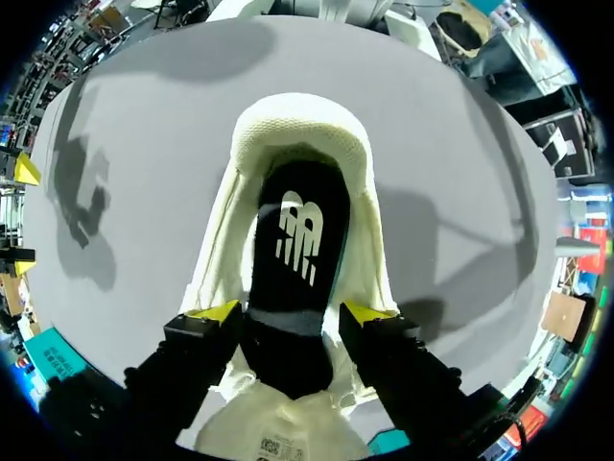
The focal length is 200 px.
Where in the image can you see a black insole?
(299, 230)

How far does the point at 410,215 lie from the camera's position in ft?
0.58

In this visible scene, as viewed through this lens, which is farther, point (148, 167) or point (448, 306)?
point (448, 306)

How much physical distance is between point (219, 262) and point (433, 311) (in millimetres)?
231

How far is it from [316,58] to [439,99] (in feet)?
0.54

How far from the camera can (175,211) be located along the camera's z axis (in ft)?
0.55

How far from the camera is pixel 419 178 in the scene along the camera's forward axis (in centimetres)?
17.7

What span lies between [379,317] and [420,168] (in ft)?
0.55

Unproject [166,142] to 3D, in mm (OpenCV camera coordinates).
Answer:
(-137, -90, 162)

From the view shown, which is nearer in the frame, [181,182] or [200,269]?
[200,269]

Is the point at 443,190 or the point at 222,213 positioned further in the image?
the point at 443,190

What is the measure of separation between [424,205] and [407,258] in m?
0.06

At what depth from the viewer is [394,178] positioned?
176mm

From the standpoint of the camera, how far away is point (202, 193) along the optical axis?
0.17 meters

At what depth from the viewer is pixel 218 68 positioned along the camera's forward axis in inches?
6.29

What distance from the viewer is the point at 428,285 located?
184 mm

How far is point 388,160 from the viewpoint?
0.17 m

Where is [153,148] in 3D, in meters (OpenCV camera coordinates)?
(-0.154, -0.086, 0.162)
